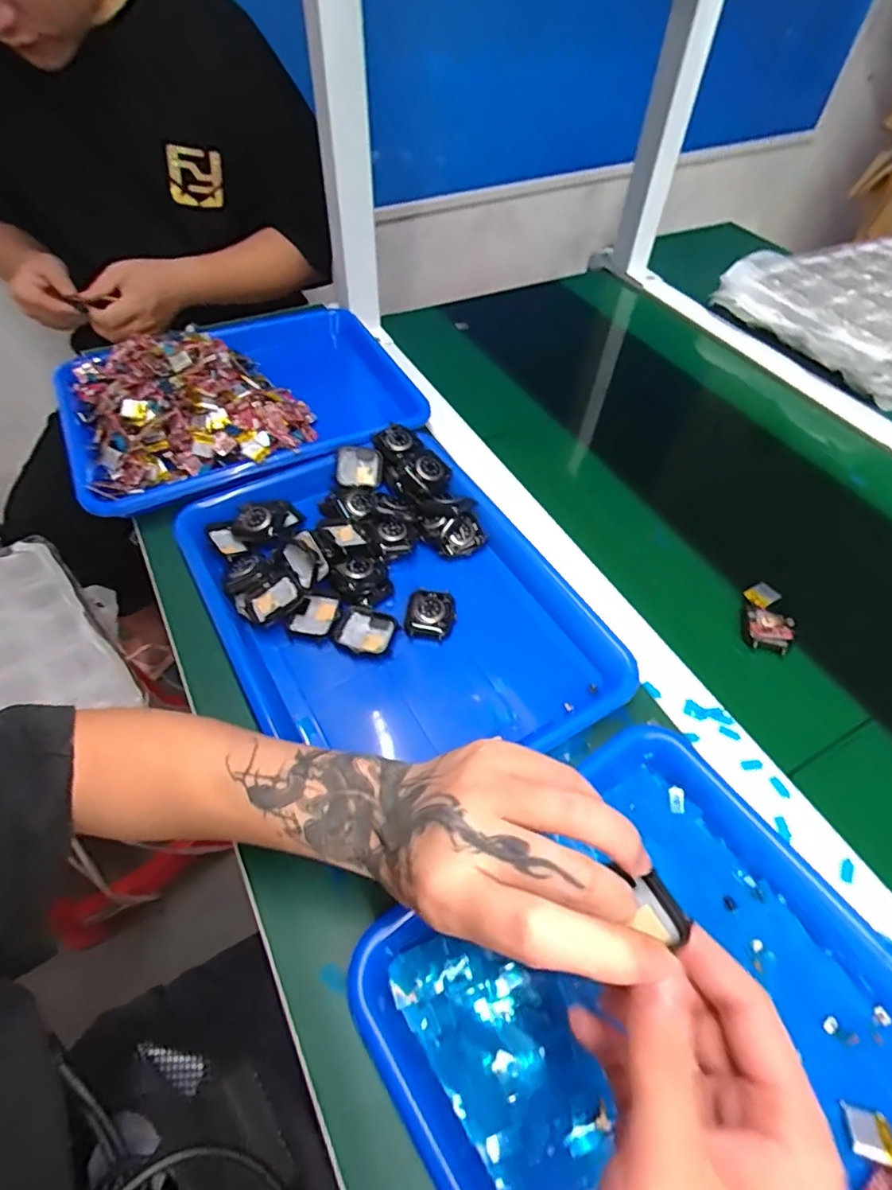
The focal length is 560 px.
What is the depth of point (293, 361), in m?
0.568
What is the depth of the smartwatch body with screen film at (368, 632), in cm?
44.3
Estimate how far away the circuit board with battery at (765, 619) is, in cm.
46.5
